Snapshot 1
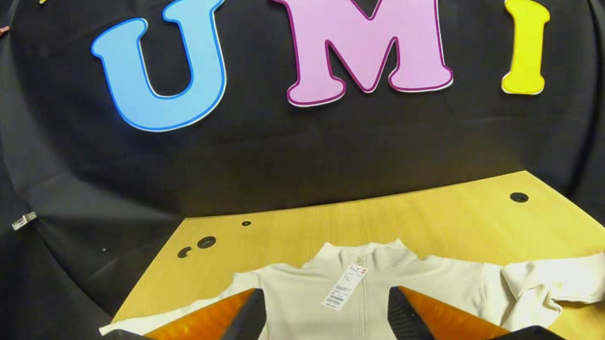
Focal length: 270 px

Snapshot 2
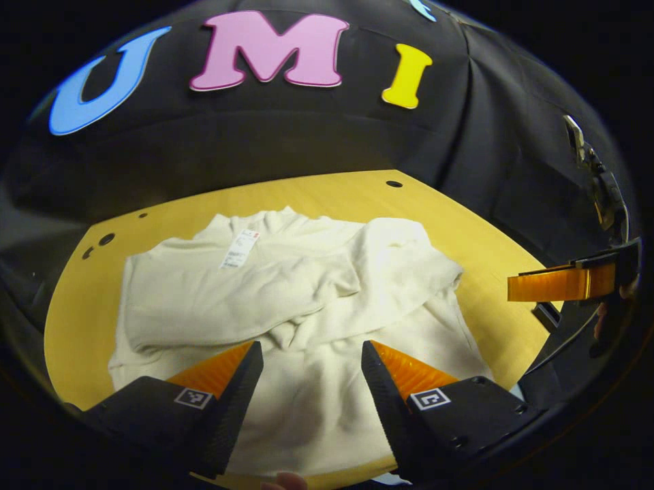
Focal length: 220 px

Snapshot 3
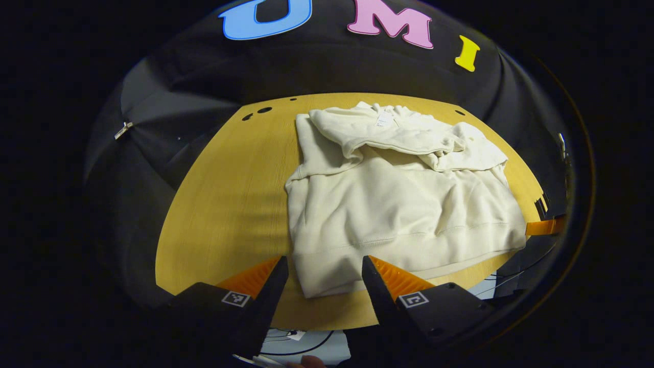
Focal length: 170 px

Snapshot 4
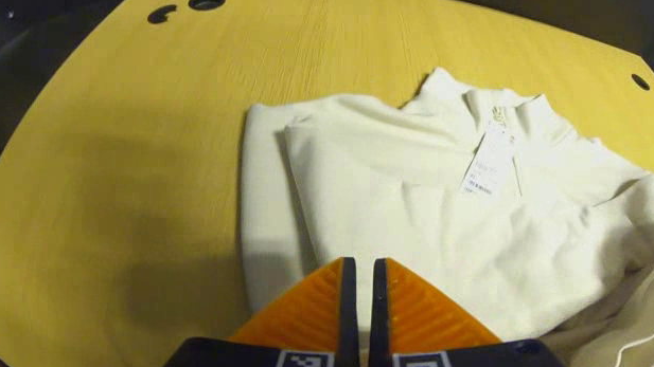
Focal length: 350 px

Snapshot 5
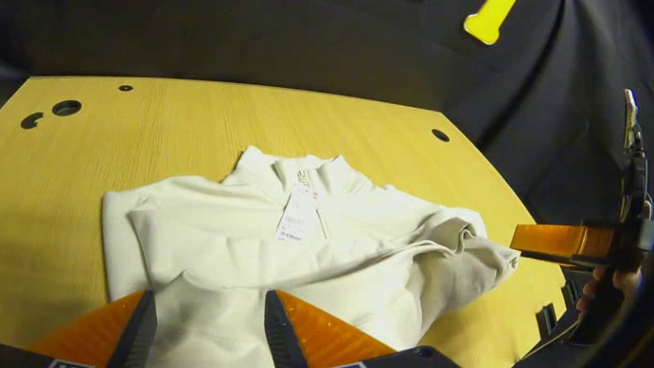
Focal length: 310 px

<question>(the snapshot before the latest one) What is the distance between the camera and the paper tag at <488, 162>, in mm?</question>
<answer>302 millimetres</answer>
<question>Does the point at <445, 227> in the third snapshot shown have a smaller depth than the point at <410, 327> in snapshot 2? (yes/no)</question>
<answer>yes</answer>
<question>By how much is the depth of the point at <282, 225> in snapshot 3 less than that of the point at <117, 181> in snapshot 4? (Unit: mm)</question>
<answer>61 millimetres</answer>
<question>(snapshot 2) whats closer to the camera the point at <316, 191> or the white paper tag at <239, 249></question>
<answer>the white paper tag at <239, 249></answer>
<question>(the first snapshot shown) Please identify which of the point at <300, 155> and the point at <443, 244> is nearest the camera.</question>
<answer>the point at <443, 244></answer>
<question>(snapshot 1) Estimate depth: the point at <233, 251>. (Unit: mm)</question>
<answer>606 millimetres</answer>
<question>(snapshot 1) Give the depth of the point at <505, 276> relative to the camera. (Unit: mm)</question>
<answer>313 millimetres</answer>
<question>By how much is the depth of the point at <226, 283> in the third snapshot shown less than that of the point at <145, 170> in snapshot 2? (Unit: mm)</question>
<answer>296 millimetres</answer>
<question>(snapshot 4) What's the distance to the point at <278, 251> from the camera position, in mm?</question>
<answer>233 millimetres</answer>
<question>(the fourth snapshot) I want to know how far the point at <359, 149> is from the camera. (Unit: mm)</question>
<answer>289 millimetres</answer>
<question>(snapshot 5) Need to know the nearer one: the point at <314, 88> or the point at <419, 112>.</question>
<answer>the point at <314, 88></answer>
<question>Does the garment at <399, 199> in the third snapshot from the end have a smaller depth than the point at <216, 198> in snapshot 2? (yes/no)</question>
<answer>yes</answer>
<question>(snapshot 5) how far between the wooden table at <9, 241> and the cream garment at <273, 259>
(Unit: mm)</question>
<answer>301 millimetres</answer>
